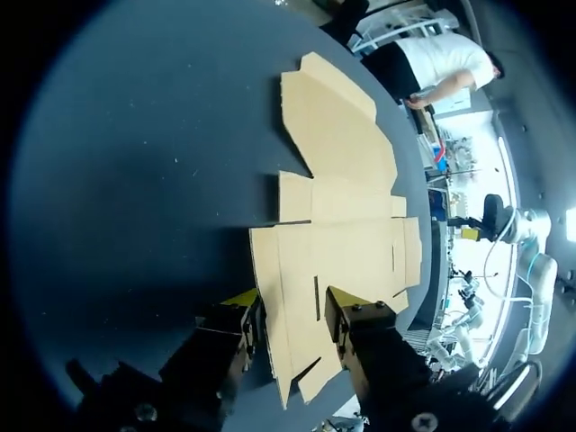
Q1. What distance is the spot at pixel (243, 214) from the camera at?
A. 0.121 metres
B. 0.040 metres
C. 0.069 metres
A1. A

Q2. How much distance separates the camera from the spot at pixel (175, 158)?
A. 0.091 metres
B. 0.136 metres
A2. A

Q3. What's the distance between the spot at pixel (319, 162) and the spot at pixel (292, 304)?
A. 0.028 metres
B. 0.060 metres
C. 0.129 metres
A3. C

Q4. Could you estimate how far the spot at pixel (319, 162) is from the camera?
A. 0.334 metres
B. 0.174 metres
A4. B

